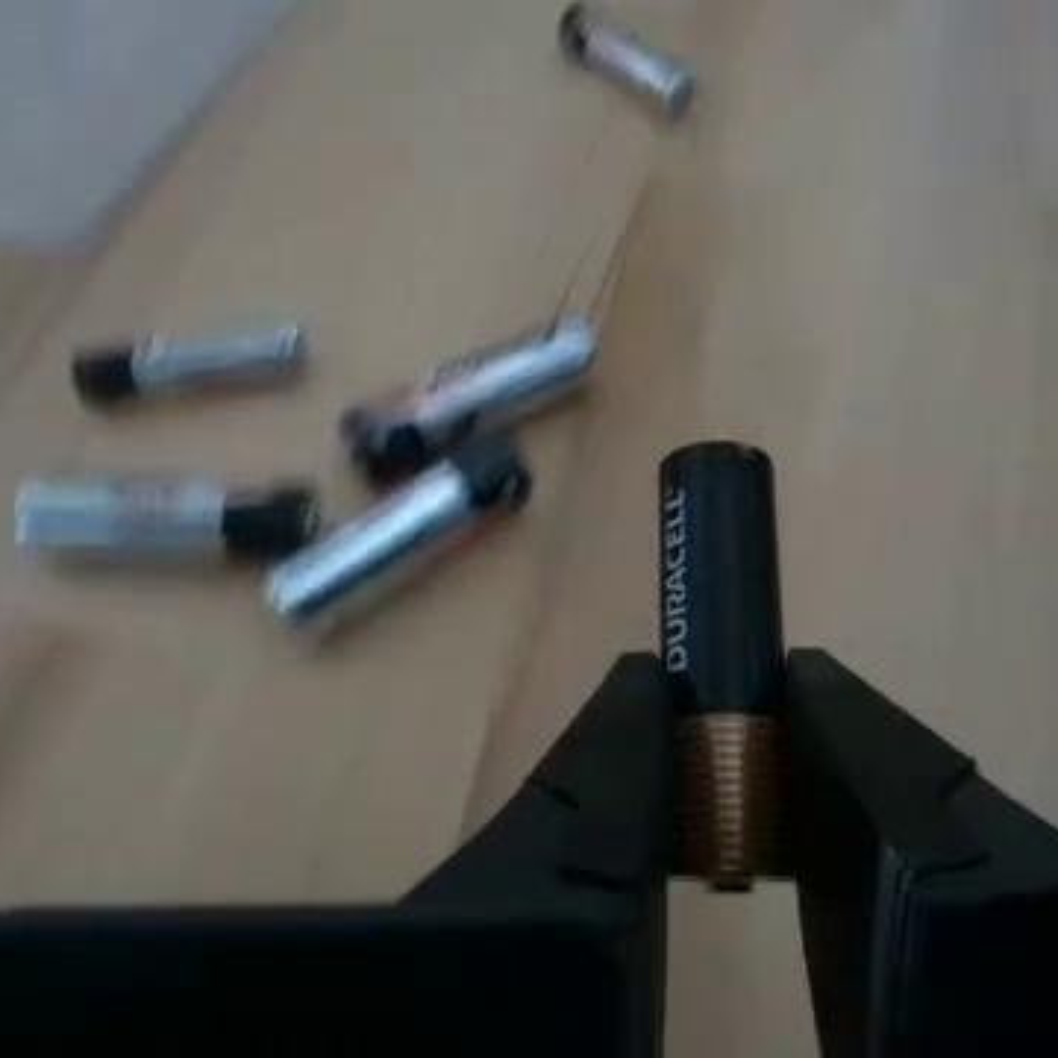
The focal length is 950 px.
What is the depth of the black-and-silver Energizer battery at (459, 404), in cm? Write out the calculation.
Real span ≈ 5.2 cm
Opposite edges: (354, 454), (596, 340)
Span in the image = √((596 - 354)² + (454 - 340)²) = 268 px
Depth = focal length × real span / span in the image = 950 × 5.2 / 268 = 18.4 cm
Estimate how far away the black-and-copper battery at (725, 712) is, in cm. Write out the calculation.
Real span ≈ 5.0 cm
Opposite edges: (711, 442), (735, 888)
Span in the image = √((735 - 711)² + (888 - 442)²) = 447 px
Depth = focal length × real span / span in the image = 950 × 5.0 / 447 = 10.6 cm
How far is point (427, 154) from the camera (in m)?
0.230
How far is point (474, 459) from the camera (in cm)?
17.1
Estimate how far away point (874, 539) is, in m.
0.176
